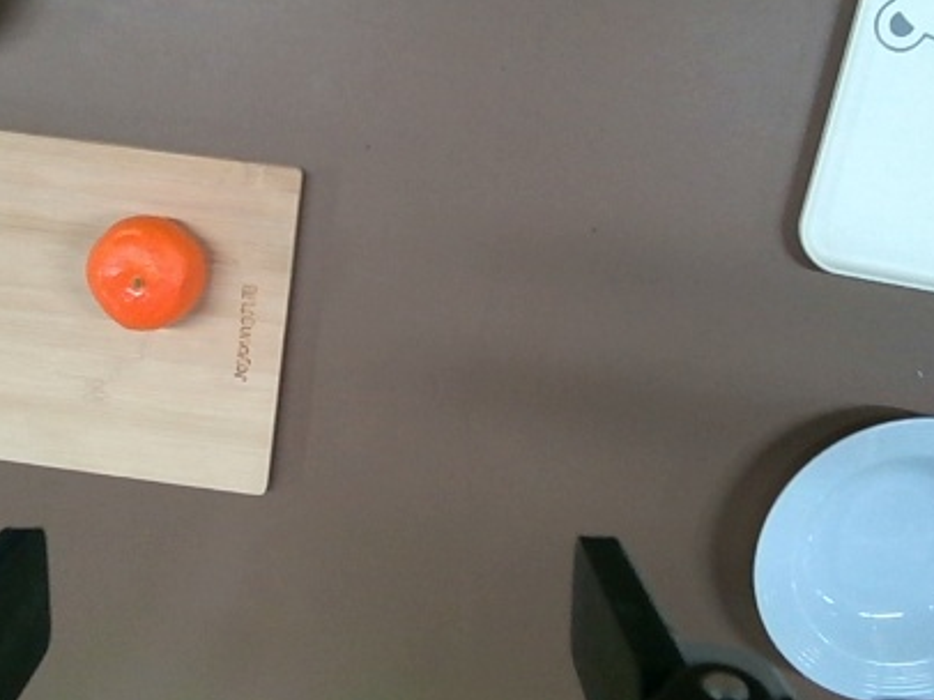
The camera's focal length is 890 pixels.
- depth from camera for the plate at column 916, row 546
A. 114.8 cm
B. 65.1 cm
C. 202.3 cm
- B. 65.1 cm
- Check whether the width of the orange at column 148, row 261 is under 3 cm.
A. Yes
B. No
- B. No
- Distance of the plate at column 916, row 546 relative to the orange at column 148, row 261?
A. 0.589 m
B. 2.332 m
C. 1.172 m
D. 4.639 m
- A. 0.589 m
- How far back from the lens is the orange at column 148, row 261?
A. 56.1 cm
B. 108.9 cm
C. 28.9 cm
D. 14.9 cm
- A. 56.1 cm
